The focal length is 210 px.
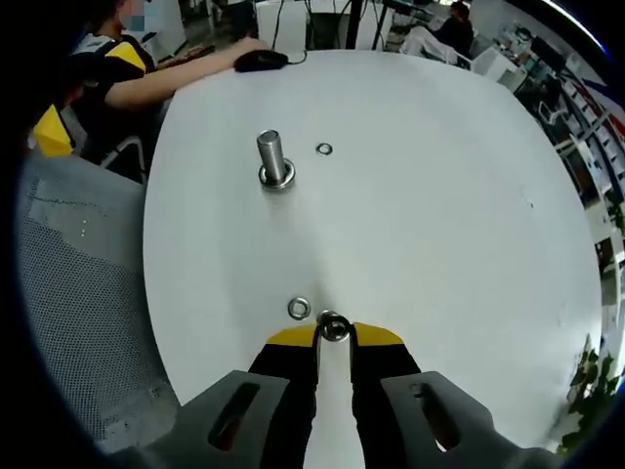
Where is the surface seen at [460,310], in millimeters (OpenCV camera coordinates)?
(141, 81, 174)

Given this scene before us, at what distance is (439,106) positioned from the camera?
289mm

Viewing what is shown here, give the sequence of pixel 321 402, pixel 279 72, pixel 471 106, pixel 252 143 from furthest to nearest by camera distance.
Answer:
pixel 471 106
pixel 279 72
pixel 252 143
pixel 321 402

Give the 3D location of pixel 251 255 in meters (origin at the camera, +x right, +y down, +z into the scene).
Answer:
(-0.070, 0.020, 0.182)

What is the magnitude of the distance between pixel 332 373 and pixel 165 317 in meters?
0.177

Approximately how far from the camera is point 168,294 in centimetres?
16.2

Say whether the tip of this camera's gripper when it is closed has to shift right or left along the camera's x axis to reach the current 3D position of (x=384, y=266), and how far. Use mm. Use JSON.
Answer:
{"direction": "right", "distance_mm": 42}

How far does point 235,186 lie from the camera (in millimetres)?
205

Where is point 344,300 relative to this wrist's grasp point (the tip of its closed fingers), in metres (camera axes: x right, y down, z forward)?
(0.004, 0.003, 0.047)

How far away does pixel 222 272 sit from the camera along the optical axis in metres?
0.175

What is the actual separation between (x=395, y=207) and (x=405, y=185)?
0.035 m

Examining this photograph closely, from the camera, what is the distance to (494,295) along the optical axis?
7.08 inches

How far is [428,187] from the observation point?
220 millimetres

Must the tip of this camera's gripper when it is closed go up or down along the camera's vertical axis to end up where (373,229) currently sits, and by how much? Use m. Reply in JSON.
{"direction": "up", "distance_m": 0.060}

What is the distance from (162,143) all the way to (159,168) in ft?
0.196

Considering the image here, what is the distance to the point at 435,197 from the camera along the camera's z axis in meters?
0.215

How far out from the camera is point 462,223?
8.16 inches

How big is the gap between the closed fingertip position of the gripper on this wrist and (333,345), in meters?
0.053

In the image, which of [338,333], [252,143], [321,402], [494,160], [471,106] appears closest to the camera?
[338,333]

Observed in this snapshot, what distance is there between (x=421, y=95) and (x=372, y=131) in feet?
0.588

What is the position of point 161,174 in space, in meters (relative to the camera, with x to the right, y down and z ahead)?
(-0.228, -0.082, 0.209)

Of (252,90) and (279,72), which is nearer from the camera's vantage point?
(252,90)

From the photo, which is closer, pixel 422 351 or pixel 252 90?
pixel 422 351

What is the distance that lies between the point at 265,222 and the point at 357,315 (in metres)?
0.122

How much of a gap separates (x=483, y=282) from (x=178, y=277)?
1.104 feet

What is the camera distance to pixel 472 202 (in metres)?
0.219

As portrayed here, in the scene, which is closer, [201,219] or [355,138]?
[201,219]
